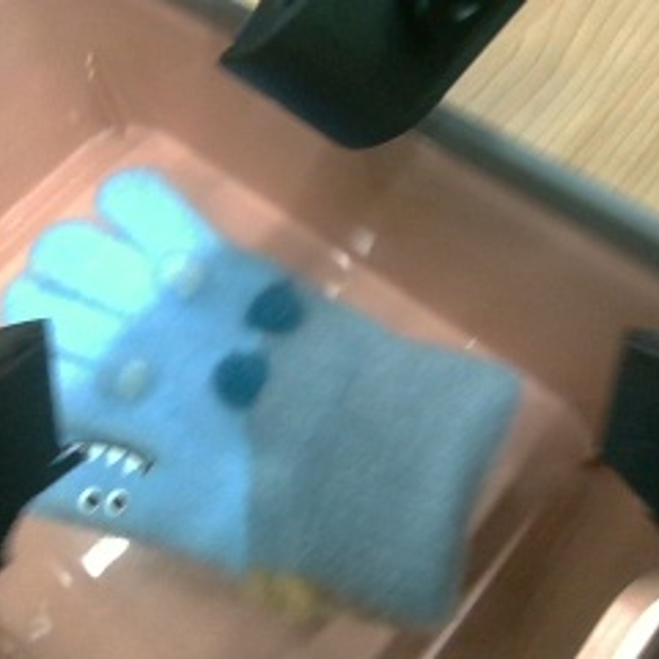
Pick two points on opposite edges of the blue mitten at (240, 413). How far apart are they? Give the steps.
True span ≈ 7.1 cm
Endpoints: (195, 557), (285, 274)
Apparent span = sqrt((285 - 195)^2 + (557 - 274)^2) = 297 px
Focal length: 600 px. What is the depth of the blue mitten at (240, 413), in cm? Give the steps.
Depth = focal length * true span / apparent span = 600 * 7.1 / 297 = 14.3 cm
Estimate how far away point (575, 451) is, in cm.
18.9
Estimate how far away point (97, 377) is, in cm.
14.9
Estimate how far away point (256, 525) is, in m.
0.13
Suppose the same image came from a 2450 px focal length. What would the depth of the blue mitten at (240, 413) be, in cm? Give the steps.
Depth = focal length * true span / apparent span = 2450 * 7.1 / 297 = 58.6 cm
